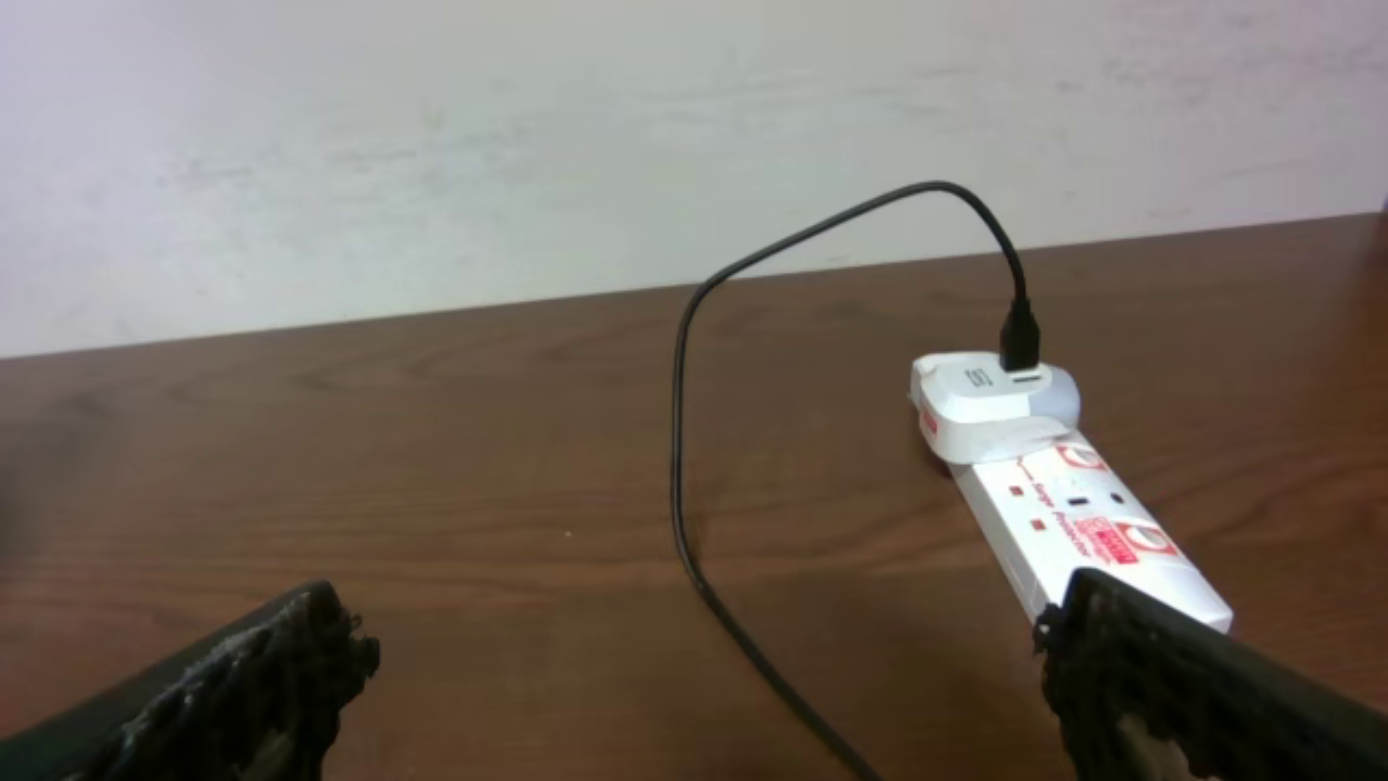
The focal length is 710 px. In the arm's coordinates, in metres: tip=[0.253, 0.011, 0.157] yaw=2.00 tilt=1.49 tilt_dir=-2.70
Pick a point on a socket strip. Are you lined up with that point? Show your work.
Socket strip: at (1063, 517)
Going straight down, the gripper lands: below the image
Gap right in the image ≈ 0.140 m
Gap up in the image ≈ 0.167 m
Image right, in the arm's axes = (cos(yaw), sin(yaw)) = (cos(2.00), sin(2.00)) = (-0.416, 0.909)
Image up, in the arm's axes = (-sin(yaw), cos(yaw)) = (-0.909, -0.416)
Move = gap right · image right + gap up · image up = 0.140 · (-0.416, 0.909) + 0.167 · (-0.909, -0.416) = (-0.210, 0.058) m
Goal = tip + move = (0.253, 0.011) + (-0.210, 0.058) = (0.043, 0.069) m
Length of the move = √((-0.210)² + 0.058²) = 0.218 m
Lined up (within 0.02 m)? 0.218 ≥ 0.02, so no
